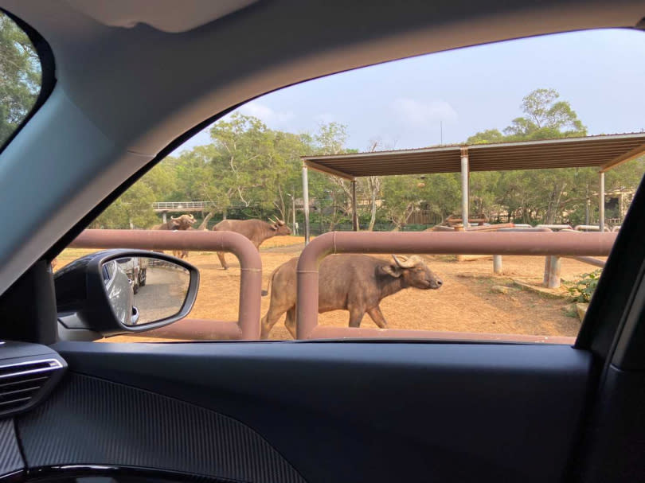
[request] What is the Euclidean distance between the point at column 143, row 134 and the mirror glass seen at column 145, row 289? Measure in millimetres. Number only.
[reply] 488
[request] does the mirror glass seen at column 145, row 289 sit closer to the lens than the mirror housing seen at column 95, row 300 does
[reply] Nope.
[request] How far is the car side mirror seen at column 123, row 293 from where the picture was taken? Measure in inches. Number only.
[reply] 40.4
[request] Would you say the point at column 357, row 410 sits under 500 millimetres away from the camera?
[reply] Nope.
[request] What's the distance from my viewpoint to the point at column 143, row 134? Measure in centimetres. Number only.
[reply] 82.2
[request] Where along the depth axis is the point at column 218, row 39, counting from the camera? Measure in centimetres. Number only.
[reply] 78.4
